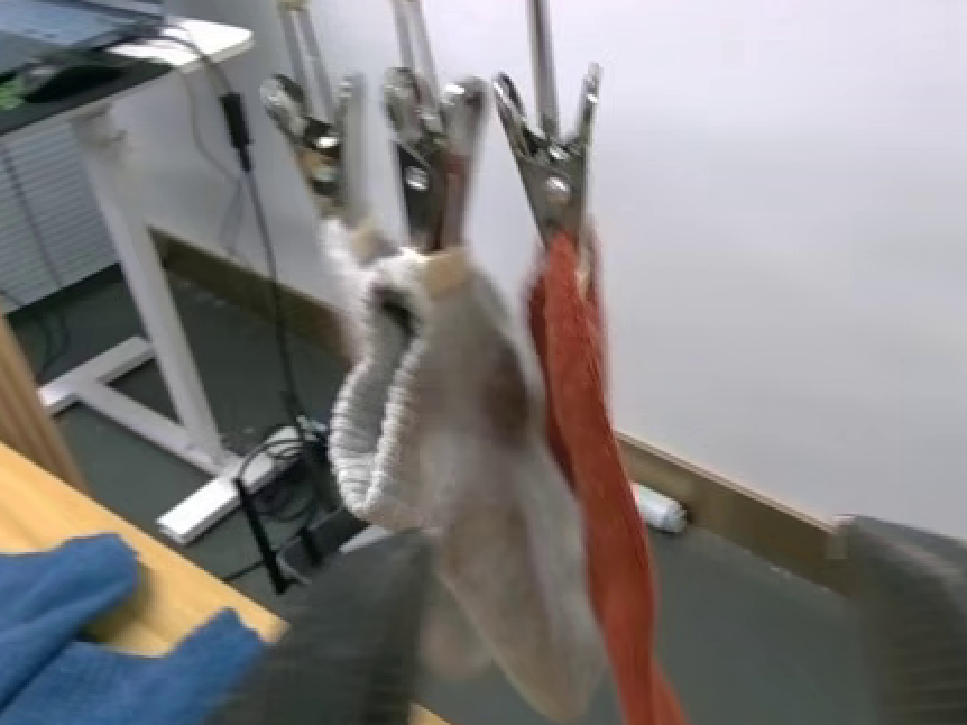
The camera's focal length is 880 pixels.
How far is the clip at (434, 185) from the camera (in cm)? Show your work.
Real size ≈ 3.7 cm
Edges: (434, 99), (434, 250)
Size in the image = 250 − 99 = 151 px
Depth = focal length × real size ÷ size in the image = 880 × 3.7 ÷ 151 = 21.6 cm
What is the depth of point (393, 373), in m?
0.240
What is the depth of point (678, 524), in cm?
125.4
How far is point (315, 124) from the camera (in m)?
0.250
